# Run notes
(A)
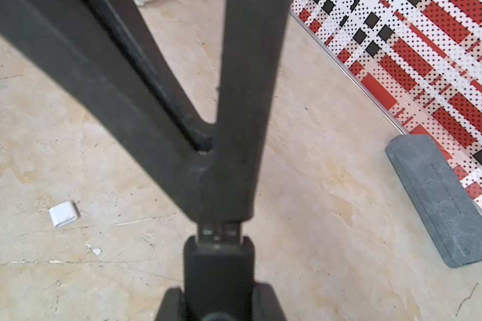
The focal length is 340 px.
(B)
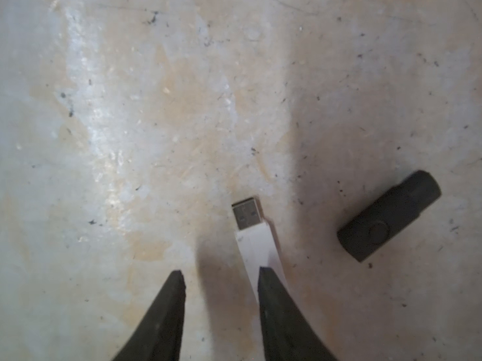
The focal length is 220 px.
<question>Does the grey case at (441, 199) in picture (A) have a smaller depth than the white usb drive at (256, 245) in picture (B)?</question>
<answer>No</answer>
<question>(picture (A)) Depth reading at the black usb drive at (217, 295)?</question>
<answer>9 cm</answer>
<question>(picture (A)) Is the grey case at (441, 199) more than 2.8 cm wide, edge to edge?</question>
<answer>Yes</answer>
